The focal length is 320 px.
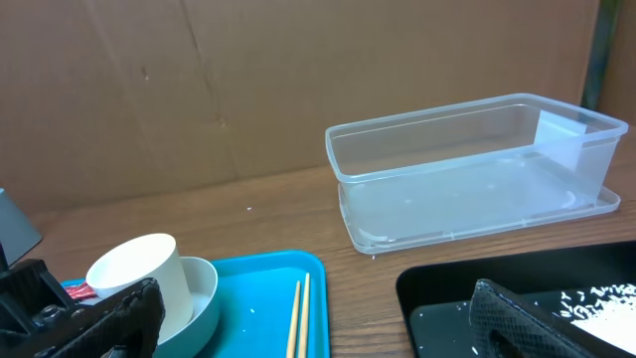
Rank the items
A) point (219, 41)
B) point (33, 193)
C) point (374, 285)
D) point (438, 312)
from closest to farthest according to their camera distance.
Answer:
point (438, 312), point (374, 285), point (219, 41), point (33, 193)

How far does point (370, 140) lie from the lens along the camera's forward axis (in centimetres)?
48.8

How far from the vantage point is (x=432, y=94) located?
23.10 inches

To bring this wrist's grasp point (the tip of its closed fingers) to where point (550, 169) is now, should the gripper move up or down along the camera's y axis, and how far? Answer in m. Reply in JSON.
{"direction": "up", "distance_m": 0.044}

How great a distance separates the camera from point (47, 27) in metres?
0.51

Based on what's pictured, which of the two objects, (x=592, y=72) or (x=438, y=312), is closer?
(x=438, y=312)

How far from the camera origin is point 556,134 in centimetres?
42.3

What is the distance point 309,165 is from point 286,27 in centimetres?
25.2

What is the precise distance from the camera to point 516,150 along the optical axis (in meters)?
0.33

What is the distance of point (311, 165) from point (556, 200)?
1.302 ft

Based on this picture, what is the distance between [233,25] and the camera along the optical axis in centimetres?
52.3

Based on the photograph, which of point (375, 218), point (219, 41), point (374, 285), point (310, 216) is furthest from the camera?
point (219, 41)

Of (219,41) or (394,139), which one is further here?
(219,41)

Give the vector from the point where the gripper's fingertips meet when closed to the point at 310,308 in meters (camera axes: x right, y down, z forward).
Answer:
(-0.004, 0.092, 0.217)

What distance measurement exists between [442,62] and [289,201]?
1.180 feet

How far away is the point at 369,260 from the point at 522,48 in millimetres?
475

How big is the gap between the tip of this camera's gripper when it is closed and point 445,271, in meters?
0.23

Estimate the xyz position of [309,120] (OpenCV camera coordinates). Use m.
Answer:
(-0.010, -0.106, 0.599)

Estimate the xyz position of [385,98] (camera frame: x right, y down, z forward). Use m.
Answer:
(0.127, -0.143, 0.586)

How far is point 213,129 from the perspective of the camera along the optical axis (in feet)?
1.97

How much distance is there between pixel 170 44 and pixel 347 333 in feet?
1.68

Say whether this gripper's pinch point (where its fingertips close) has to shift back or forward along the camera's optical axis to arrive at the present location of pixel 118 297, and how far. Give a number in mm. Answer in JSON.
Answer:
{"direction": "back", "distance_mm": 18}

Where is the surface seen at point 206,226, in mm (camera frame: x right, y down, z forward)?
(-171, 76, 507)

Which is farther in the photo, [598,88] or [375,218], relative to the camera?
[598,88]

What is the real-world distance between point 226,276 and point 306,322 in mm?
132

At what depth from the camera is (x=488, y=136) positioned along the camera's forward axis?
0.51m

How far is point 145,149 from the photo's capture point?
613 mm
